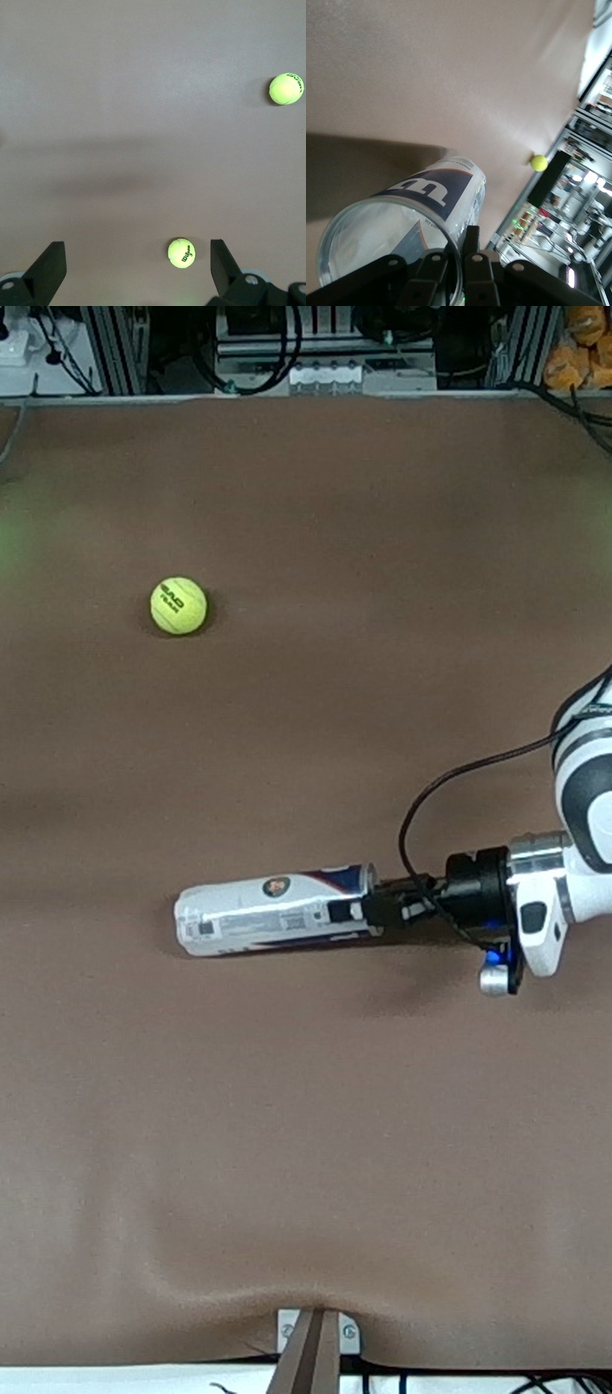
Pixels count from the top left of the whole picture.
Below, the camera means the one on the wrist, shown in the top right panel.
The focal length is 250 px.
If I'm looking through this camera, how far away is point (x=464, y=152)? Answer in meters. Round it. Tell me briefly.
Estimated at 0.37 meters.
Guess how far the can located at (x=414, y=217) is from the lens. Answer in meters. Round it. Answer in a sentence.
Its depth is about 0.21 meters.
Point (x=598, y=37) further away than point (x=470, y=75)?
yes
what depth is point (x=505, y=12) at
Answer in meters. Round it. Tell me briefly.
0.25 meters or so.
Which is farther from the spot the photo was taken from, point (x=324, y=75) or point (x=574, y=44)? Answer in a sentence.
My answer is point (x=574, y=44).
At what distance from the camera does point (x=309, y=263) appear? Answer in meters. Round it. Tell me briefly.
Somewhere near 0.22 meters.
